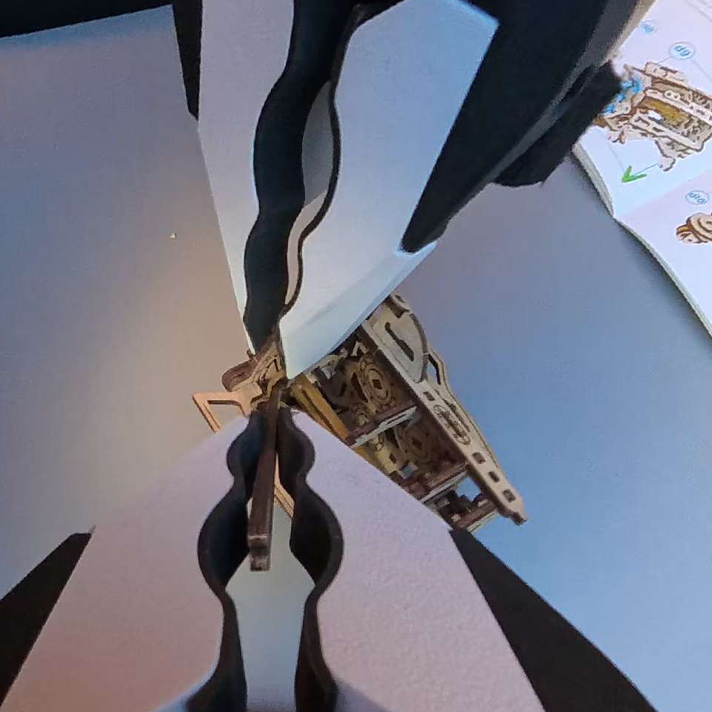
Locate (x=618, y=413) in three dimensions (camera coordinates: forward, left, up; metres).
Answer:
(0.241, -0.097, -0.025)

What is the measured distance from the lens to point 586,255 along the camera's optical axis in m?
0.270

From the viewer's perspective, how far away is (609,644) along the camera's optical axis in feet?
0.673

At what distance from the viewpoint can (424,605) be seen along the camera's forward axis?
7.9cm

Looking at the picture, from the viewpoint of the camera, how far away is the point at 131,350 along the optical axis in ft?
0.815

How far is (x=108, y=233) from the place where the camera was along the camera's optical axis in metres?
0.272

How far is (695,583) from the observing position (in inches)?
8.46

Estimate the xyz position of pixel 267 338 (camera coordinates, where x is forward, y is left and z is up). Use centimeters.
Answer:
(17.4, 2.7, 0.3)

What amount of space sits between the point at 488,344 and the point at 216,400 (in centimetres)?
12.0

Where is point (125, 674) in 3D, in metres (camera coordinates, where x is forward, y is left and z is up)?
(0.063, 0.028, -0.038)

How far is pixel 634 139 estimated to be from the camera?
283mm

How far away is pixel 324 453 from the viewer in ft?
0.370

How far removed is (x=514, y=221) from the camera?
0.276 metres
